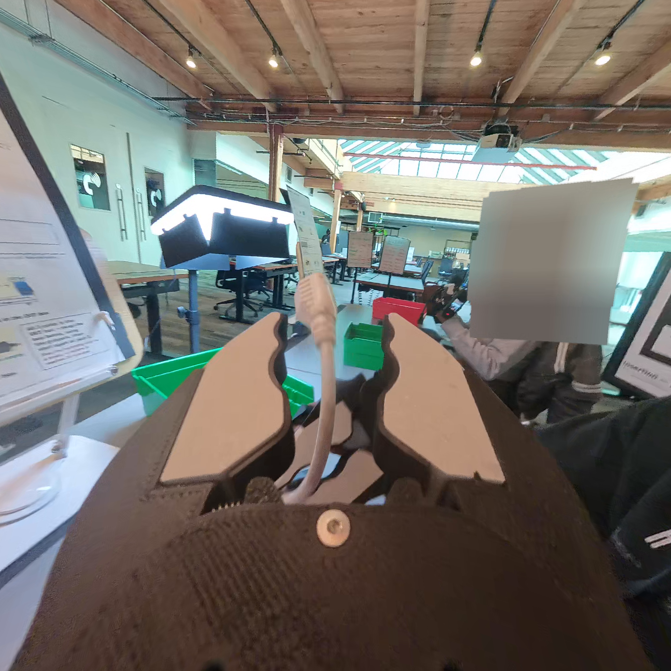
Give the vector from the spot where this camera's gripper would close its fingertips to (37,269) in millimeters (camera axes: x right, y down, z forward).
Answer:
(-383, -76, 218)

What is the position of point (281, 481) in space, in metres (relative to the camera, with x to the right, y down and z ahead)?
(-0.039, 0.105, 0.202)

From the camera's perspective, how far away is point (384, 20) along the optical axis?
301.7 cm

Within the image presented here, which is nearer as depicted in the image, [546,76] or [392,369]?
[392,369]

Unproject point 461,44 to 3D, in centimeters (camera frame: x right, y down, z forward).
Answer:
(142.8, -330.1, 319.0)

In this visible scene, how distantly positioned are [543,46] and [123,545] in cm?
447.5

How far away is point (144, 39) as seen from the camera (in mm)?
3769

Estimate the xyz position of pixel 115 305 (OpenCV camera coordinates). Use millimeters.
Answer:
(-350, -47, 448)

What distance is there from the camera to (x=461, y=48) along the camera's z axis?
325.9cm

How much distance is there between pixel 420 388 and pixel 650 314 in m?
0.849

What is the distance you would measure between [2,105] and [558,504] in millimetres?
671

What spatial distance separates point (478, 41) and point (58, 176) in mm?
5348

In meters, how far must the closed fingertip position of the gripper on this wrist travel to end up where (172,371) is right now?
0.574

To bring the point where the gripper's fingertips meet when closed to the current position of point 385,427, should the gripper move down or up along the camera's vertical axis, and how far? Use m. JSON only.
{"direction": "down", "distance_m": 0.033}

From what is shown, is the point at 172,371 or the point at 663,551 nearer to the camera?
the point at 663,551

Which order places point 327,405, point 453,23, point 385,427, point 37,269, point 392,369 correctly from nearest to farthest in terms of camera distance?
point 385,427 < point 392,369 < point 327,405 < point 37,269 < point 453,23

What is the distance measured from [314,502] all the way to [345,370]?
0.687 m

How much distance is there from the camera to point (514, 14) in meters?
2.754

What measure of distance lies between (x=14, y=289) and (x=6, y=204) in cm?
10.9

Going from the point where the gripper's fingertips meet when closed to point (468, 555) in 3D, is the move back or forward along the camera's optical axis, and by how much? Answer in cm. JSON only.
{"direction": "back", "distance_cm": 9.8}

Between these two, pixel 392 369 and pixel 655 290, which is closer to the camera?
pixel 392 369

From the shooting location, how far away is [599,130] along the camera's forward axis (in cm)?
390.2

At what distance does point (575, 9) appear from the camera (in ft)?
7.615

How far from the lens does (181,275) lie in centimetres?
210.7

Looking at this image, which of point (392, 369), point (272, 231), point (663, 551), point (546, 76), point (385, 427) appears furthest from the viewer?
point (546, 76)

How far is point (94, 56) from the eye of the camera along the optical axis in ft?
12.020

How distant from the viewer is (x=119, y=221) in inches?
180.10
